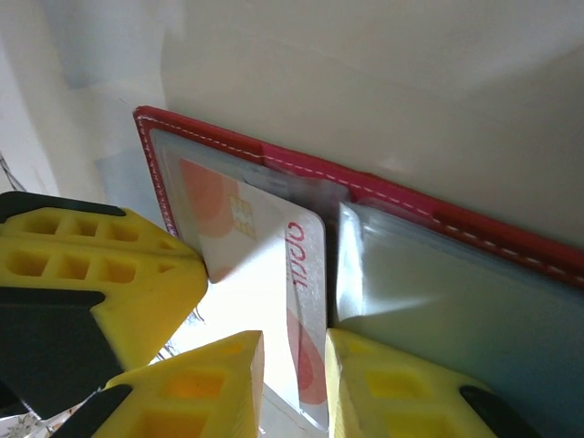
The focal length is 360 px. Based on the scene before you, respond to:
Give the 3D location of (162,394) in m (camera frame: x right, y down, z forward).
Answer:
(-0.022, 0.031, 0.062)

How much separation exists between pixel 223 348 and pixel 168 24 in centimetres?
8.5

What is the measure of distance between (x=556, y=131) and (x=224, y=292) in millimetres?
108

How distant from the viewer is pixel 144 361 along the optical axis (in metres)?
0.115

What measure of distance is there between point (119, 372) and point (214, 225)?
0.056 m

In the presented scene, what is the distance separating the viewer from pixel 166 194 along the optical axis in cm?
12.8

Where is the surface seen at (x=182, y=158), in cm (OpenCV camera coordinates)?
(-3.2, -1.8, 10.7)

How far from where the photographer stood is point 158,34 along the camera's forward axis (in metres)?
0.101

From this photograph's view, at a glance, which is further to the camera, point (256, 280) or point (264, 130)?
point (256, 280)

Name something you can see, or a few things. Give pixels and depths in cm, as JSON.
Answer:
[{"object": "pinkish-red credit card", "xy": [275, 265], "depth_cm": 9.6}]

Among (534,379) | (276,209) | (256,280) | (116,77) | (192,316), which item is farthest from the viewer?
(192,316)

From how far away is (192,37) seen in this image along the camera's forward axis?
0.091 m

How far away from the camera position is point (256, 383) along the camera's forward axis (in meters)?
0.081

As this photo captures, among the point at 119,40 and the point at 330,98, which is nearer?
the point at 330,98

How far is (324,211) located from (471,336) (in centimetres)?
3.7

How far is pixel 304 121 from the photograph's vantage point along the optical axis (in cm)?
7.7

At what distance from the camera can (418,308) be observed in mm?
71

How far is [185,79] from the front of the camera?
101 millimetres
